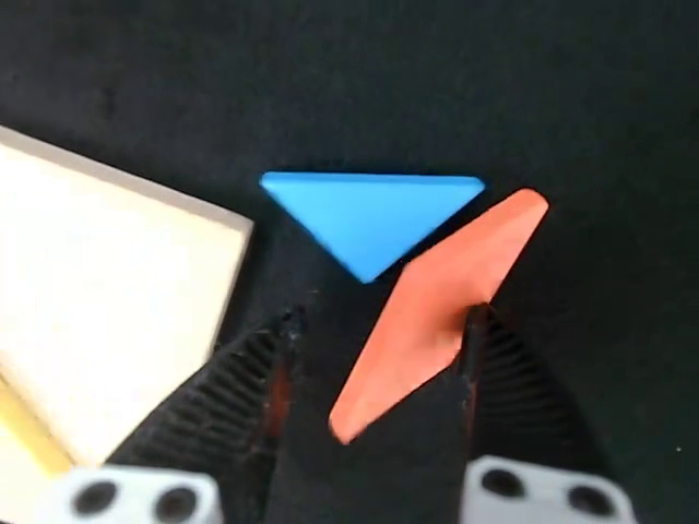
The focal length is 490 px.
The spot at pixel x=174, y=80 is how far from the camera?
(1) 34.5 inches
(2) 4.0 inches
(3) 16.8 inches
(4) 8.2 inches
(2)
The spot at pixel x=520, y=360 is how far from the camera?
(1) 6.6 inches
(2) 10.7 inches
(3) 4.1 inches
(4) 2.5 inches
(3)
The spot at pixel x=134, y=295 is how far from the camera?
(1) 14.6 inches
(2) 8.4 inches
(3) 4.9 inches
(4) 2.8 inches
(3)
